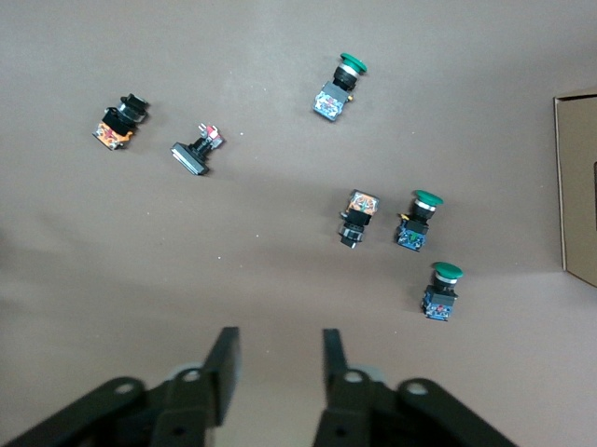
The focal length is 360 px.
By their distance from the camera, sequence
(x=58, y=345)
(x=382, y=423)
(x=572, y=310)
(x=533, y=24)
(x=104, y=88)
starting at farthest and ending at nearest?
(x=58, y=345), (x=572, y=310), (x=104, y=88), (x=533, y=24), (x=382, y=423)

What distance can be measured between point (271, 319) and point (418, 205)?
0.909ft

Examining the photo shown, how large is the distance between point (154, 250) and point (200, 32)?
313 millimetres

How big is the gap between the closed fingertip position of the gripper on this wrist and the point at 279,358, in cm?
44.0

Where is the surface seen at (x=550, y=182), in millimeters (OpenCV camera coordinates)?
(340, -57, 487)

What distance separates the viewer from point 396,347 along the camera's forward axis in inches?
22.02

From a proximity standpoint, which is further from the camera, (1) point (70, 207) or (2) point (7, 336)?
(2) point (7, 336)

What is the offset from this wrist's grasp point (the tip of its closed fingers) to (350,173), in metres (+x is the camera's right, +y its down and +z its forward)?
(0.079, -0.130, 0.334)

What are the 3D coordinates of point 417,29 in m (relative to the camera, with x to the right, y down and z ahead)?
(0.146, -0.247, 0.450)

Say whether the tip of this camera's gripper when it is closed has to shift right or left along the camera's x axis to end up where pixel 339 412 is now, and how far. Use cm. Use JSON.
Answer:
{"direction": "right", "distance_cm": 2.1}

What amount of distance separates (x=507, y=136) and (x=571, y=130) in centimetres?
6.8

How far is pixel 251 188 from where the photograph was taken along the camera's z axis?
0.51 meters

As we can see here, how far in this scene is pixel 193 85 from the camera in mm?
480

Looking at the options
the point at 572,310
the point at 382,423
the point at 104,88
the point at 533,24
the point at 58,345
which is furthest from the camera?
the point at 58,345

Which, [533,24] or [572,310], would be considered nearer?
[533,24]

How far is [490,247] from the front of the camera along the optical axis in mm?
513

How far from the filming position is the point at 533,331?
54.1 cm

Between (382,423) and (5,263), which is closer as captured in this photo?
(382,423)

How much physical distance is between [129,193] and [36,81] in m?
0.19

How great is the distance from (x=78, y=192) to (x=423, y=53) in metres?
0.52

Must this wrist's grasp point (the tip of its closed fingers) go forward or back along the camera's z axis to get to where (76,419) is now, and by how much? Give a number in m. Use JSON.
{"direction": "back", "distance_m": 0.068}

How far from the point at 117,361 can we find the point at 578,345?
729 millimetres

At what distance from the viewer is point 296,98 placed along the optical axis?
47.8cm

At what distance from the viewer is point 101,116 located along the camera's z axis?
0.50 metres

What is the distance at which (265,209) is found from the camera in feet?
1.70

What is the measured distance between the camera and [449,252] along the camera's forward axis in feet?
1.70

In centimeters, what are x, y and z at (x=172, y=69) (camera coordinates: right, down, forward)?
(-17.1, -20.7, 47.7)
